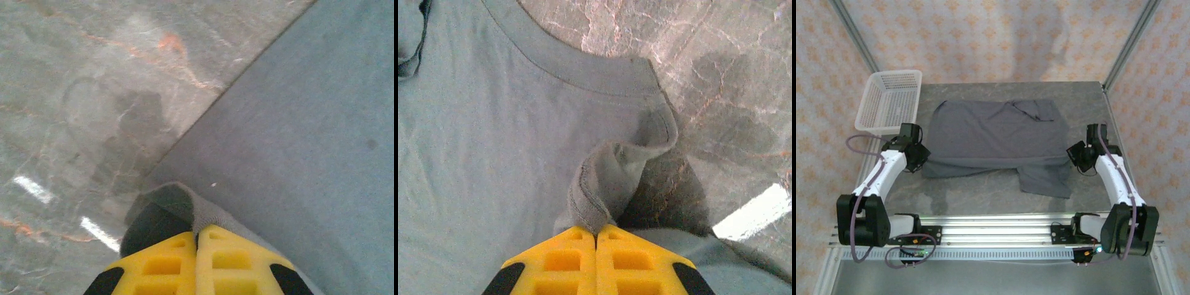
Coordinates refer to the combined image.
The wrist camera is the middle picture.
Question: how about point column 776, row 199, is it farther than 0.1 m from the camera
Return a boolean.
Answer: True

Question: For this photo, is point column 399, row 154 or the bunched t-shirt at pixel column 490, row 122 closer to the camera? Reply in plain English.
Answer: Between point column 399, row 154 and the bunched t-shirt at pixel column 490, row 122, the lens is nearest to the bunched t-shirt at pixel column 490, row 122.

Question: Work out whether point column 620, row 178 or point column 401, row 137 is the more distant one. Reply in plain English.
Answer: Of point column 620, row 178 and point column 401, row 137, the more distant from the viewpoint is point column 401, row 137.

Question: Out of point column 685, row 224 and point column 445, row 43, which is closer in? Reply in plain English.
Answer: Of the two, point column 685, row 224 and point column 445, row 43, the one nearest the camera is point column 685, row 224.

